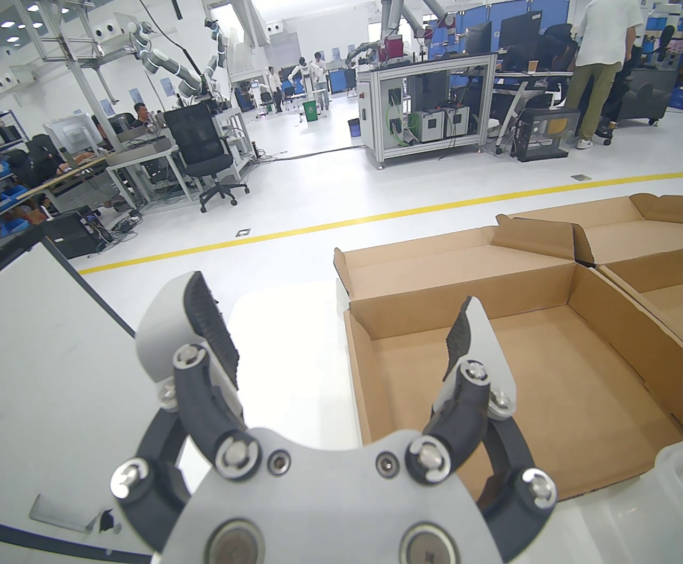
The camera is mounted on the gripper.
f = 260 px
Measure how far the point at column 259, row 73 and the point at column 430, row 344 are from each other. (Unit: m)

Straight line: 7.065 metres.

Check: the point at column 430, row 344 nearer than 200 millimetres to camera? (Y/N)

N

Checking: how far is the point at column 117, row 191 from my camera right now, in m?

The camera is 3.614 metres from the point at column 117, row 191.

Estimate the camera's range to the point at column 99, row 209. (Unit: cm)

The point at column 99, row 209 sits about 375.0 centimetres away.

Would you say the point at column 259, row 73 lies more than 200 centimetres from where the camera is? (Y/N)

Y

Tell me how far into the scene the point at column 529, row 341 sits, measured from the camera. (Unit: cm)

I'd estimate 31.9 centimetres.

